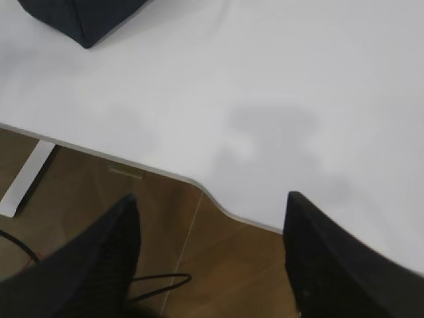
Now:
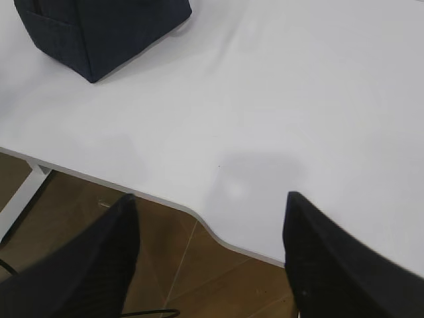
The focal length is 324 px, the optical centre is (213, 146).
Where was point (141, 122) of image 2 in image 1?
[140, 90]
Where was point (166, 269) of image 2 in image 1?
[178, 232]
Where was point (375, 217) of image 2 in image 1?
[390, 184]
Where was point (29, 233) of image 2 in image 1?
[42, 200]
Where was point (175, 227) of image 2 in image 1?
[185, 191]
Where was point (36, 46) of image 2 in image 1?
[25, 10]
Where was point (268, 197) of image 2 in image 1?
[277, 166]
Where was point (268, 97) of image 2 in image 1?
[276, 57]
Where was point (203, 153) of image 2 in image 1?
[207, 121]
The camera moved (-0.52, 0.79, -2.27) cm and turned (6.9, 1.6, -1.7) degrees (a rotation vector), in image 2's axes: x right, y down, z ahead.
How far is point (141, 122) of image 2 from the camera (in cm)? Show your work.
In image 1: (140, 90)
Lens distortion: small
With the camera's turn undone = (140, 90) rotated by (-6.9, -1.6, 1.7) degrees = (133, 127)
Disparity in x = 133 - 141 = -8 px, too small to triangulate
Depth ≈ 43.3 cm
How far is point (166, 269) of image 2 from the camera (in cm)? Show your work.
In image 1: (178, 232)
Lens distortion: small
With the camera's turn undone = (178, 232) rotated by (-6.9, -1.6, 1.7) degrees = (164, 274)
Disparity in y = 274 - 269 = 5 px, too small to triangulate
Depth ≈ 101.4 cm
